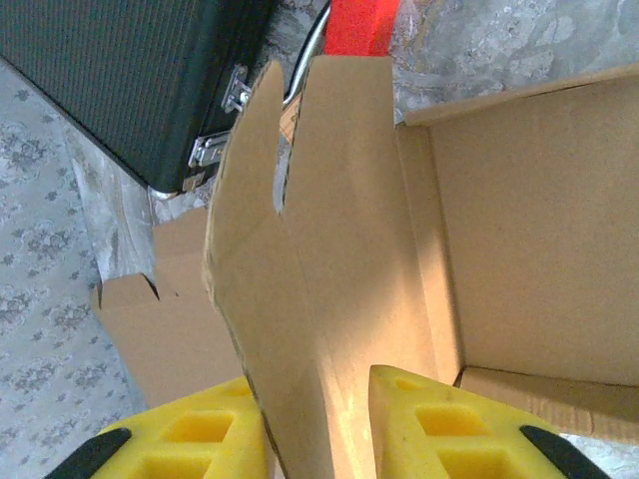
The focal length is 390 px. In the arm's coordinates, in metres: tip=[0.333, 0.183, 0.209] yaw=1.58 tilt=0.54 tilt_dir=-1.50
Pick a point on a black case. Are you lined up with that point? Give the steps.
Black case: at (136, 70)
Spot straight below the gripper: (482, 171)
Gap right in the image: about -0.210 m
Gap up in the image: about 0.060 m
Image right, in the arm's axes = (cos(yaw), sin(yaw)) = (cos(1.58), sin(1.58)) = (-0.009, 1.000)
Image up, in the arm's axes = (-sin(yaw), cos(yaw)) = (-1.000, -0.009)
Move = gap right * image right + gap up * image up = -0.210 * (-0.009, 1.000) + 0.060 * (-1.000, -0.009) = (-0.058, -0.211) m
Goal = tip + move = (0.333, 0.183) + (-0.058, -0.211) = (0.275, -0.028) m
Length of the move = sqrt((-0.058)^2 + (-0.211)^2) = 0.219 m
Lined up (within 0.02 m)? 0.219 >= 0.02, so no
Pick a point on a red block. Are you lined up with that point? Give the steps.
Red block: at (360, 24)
Spot straight below the gripper: (482, 171)
Gap right in the image: about -0.069 m
Gap up in the image: about 0.082 m
Image right, in the arm's axes = (cos(yaw), sin(yaw)) = (cos(1.58), sin(1.58)) = (-0.009, 1.000)
Image up, in the arm's axes = (-sin(yaw), cos(yaw)) = (-1.000, -0.009)
Move = gap right * image right + gap up * image up = -0.069 * (-0.009, 1.000) + 0.082 * (-1.000, -0.009) = (-0.081, -0.070) m
Goal = tip + move = (0.333, 0.183) + (-0.081, -0.070) = (0.252, 0.113) m
Length of the move = sqrt((-0.081)^2 + (-0.070)^2) = 0.107 m
Lined up (within 0.02 m)? 0.107 >= 0.02, so no
